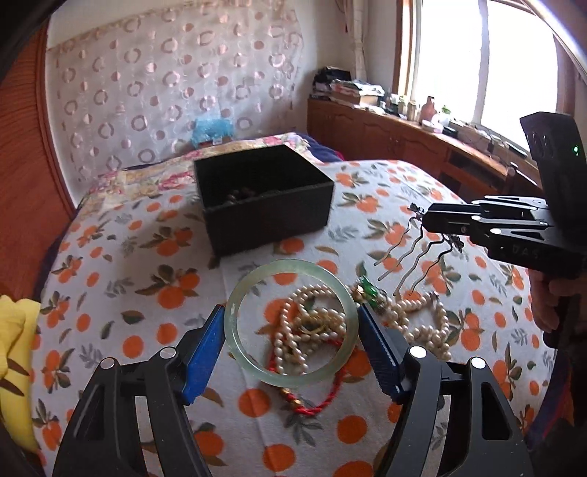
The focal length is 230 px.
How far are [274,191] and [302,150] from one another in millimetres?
1102

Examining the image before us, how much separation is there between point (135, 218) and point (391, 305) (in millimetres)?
326

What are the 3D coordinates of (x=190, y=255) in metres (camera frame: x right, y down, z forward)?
(-0.104, 0.006, 0.212)

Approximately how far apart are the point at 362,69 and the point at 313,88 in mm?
545

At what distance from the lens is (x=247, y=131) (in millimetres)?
1879

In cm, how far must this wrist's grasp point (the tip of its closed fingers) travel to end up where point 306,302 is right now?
5.3

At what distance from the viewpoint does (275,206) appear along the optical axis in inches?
7.81

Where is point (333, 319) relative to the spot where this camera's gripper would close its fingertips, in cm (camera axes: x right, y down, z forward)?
(3.0, 1.7, 2.8)

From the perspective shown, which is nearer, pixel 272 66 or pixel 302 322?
pixel 302 322

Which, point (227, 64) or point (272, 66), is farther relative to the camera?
point (272, 66)

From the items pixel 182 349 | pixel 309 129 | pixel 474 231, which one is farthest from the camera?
pixel 309 129

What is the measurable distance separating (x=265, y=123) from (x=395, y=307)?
215.3 cm

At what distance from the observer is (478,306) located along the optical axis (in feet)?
0.571

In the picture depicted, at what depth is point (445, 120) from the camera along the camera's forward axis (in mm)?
1129

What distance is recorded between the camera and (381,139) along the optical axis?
4.541 ft

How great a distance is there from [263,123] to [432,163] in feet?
4.982

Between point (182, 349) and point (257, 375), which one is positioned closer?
point (182, 349)

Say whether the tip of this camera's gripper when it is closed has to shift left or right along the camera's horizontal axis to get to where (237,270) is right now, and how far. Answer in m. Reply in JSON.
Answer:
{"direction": "left", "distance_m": 0.050}

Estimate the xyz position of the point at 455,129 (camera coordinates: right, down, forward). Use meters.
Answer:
(1.148, -0.845, 1.113)

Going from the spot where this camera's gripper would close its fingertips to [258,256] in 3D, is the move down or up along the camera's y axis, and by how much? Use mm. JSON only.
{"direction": "up", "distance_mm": 28}

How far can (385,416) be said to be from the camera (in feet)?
0.371

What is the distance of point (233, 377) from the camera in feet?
0.437

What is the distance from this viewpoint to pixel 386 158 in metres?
1.421

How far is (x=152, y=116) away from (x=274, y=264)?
6.758 ft

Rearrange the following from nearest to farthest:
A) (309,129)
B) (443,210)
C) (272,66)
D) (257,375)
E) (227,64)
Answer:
(257,375) → (443,210) → (227,64) → (272,66) → (309,129)

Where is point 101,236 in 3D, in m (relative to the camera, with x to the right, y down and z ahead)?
(-0.264, -0.017, 0.228)

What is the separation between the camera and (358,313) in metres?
0.108
